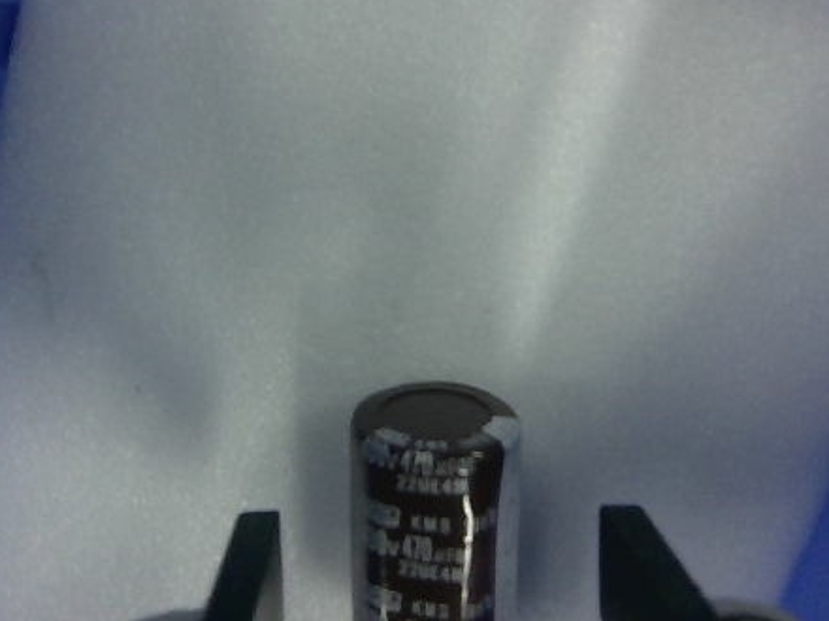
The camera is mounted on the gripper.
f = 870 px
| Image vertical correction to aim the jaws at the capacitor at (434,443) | Up |
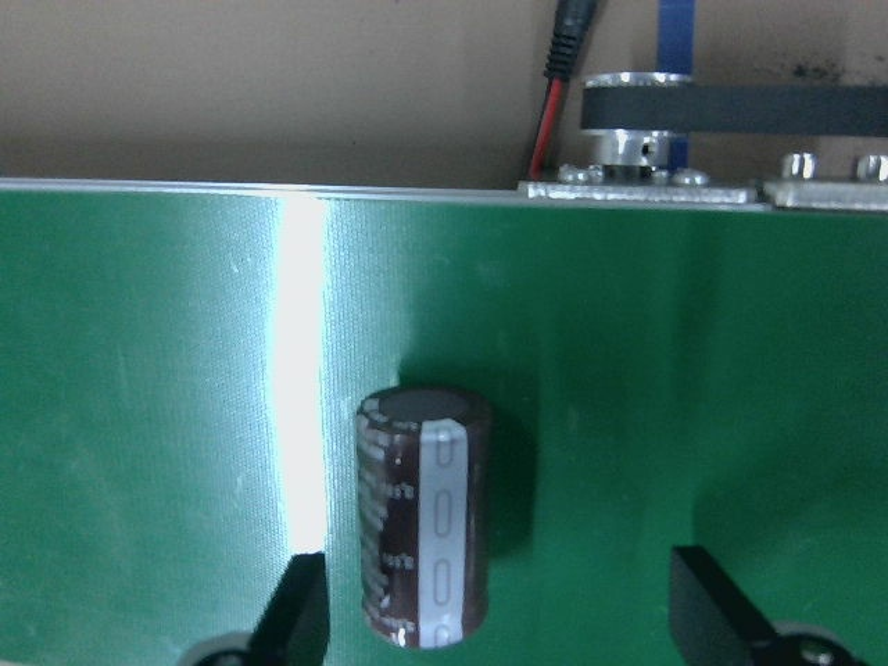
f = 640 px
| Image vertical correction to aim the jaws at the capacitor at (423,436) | Up |
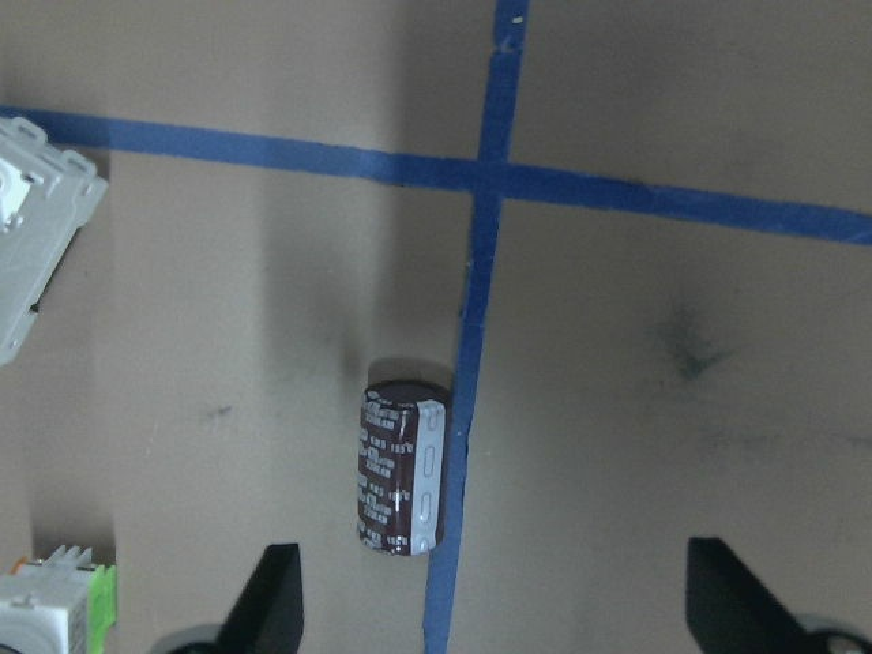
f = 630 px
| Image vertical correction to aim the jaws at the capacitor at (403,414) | Up |
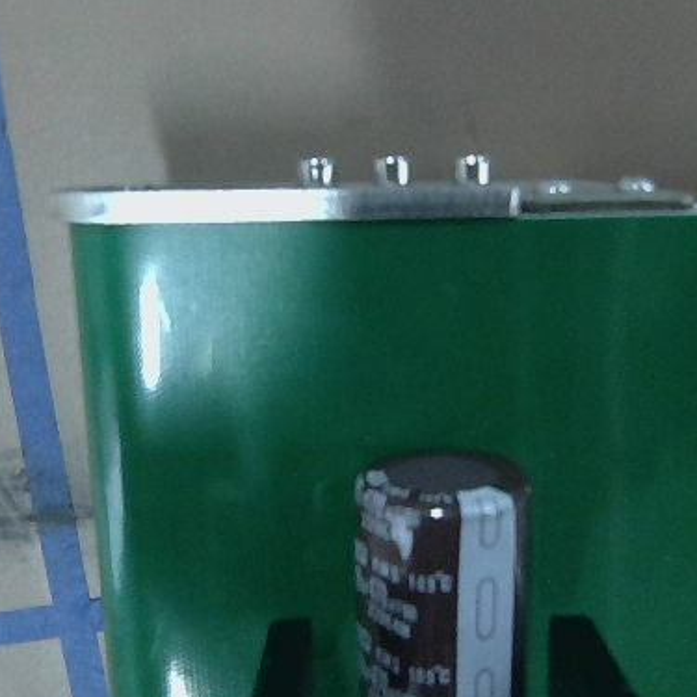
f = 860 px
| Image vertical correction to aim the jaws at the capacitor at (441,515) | Up |
